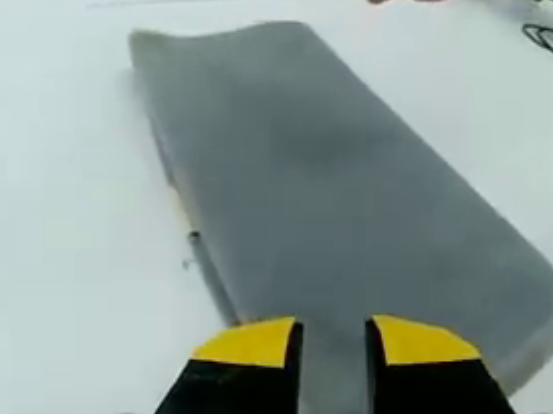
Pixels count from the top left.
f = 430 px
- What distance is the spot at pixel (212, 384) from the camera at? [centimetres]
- About 8.6 cm from the camera.
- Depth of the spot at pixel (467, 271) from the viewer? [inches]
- The spot at pixel (467, 271) sits about 9.1 in away.
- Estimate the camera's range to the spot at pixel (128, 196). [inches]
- It's about 9.9 in away.
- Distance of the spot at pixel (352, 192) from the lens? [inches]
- Estimated at 10.8 in.
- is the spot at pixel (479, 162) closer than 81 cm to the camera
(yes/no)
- yes
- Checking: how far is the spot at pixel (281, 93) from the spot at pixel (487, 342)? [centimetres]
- About 23.6 cm.
